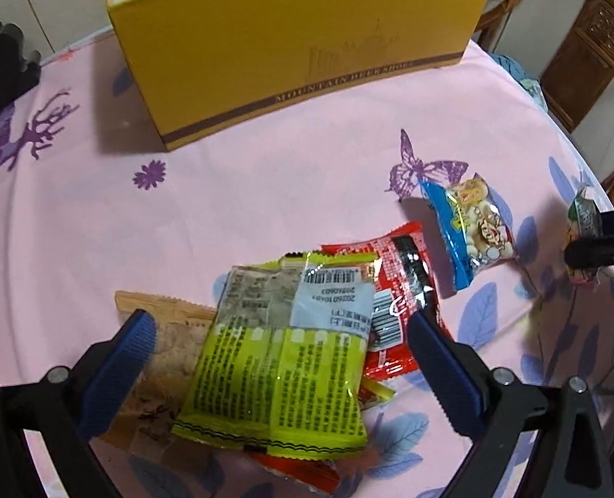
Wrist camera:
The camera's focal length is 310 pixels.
(1) Tell me the distance between the camera and the surface at [153, 36]. I need it in meters. A rough figure will do. Just the number.
Solution: 0.12
(2) Tell me the distance between the camera and the surface at [421, 216]. I need it in meters. A rough figure will do. Just the number.
Solution: 0.20
(3) Tell me the distance between the camera and the surface at [544, 238]. I need it in meters. A rough figure will do. Just the number.
Solution: 0.20
(4) Tell me the distance between the camera and the surface at [331, 292]. I need it in meters. A rough figure will do. Just the number.
Solution: 0.14
(5) Tell me the distance between the camera and the surface at [432, 52]. I need it in meters. A rough figure will do. Just the number.
Solution: 0.24
(6) Tell me the distance between the camera and the surface at [325, 212]. I need it in meters. A rough figure will do. Just the number.
Solution: 0.20
(7) Looking at this photo, what's the depth of the surface at [384, 383]? I need it in meters. A rough figure will do. Just the number.
Solution: 0.16
